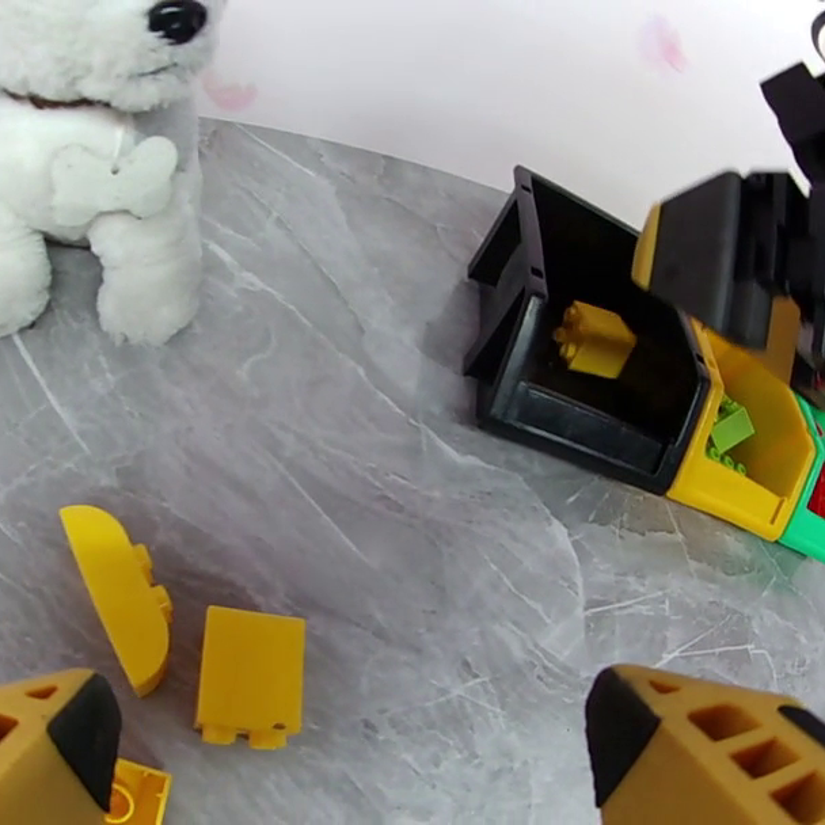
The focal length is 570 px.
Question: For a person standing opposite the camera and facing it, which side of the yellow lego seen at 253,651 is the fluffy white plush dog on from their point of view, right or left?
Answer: Right.

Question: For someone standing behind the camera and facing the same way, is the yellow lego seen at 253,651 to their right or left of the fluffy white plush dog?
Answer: Right.

